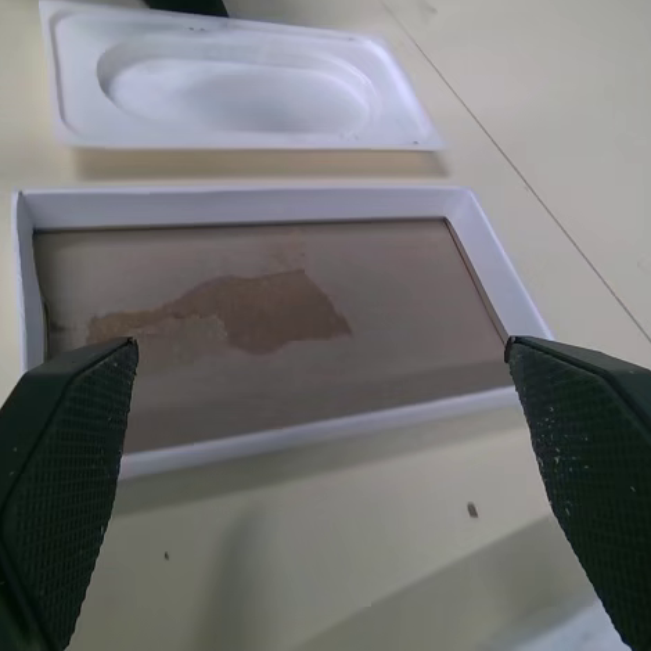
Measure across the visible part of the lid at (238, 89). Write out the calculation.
Physical size ≈ 18.7 cm
Edges: (50, 71), (421, 108)
Size in the image = √((421 - 50)² + (108 - 71)²) = 373 px
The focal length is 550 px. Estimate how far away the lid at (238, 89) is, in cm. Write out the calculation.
Depth = focal length · physical size / size in the image = 550 · 18.7 / 373 = 27.6 cm
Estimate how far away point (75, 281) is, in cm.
18.8
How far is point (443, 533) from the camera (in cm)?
17.4
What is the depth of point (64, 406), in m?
0.070
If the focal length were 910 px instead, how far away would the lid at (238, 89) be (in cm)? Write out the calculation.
Depth = focal length · physical size / size in the image = 910 · 18.7 / 373 = 45.6 cm
